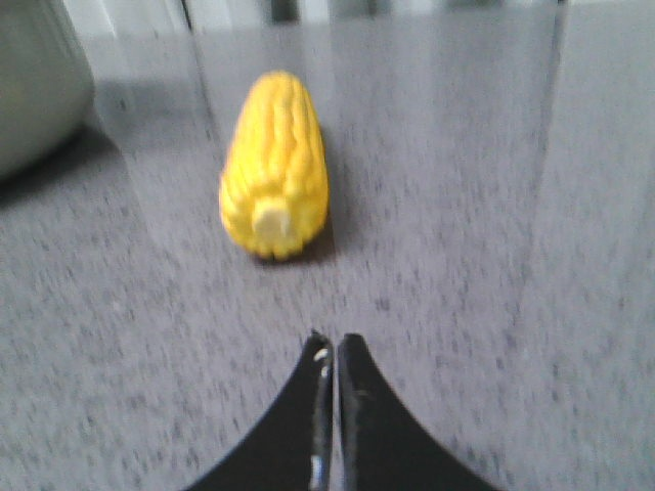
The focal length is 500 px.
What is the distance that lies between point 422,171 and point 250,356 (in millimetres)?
158

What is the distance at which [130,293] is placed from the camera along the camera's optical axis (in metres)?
0.23

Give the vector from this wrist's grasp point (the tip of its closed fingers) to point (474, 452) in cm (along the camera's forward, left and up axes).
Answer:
(3.3, -4.2, -3.3)

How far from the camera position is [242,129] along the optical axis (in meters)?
0.26

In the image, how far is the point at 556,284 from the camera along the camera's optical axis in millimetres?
204

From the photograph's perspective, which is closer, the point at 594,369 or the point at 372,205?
the point at 594,369

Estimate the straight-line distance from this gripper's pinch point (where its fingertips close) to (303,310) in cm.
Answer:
9.1

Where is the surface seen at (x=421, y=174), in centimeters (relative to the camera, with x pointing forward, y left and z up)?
(29.0, -5.2, 3.5)

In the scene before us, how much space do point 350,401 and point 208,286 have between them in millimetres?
151

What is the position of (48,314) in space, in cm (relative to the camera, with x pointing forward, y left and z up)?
(22.0, 12.3, -3.5)

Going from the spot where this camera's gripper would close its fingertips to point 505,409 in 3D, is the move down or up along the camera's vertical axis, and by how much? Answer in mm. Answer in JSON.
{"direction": "down", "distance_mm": 24}

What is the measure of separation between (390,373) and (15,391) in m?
0.14

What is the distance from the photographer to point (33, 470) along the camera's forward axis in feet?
0.52

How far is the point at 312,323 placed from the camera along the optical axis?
0.657 ft

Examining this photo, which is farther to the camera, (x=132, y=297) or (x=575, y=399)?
(x=132, y=297)

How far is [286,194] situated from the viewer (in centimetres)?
21.0

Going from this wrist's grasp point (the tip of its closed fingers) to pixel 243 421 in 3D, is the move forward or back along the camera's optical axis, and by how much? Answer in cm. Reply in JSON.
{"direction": "forward", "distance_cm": 4.9}

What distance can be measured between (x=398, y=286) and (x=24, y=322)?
161mm

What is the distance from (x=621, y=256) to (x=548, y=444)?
10.2 cm

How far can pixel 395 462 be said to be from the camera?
68mm

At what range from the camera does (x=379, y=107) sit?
0.38 meters

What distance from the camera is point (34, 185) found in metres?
0.33

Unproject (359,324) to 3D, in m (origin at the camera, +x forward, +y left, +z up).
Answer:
(0.197, -0.011, -0.035)

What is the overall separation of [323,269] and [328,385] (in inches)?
5.37

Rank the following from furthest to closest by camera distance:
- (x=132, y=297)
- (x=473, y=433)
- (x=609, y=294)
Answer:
(x=132, y=297) → (x=609, y=294) → (x=473, y=433)

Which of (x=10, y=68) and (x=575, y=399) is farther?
(x=10, y=68)

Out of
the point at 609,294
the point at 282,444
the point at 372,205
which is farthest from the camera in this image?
the point at 372,205
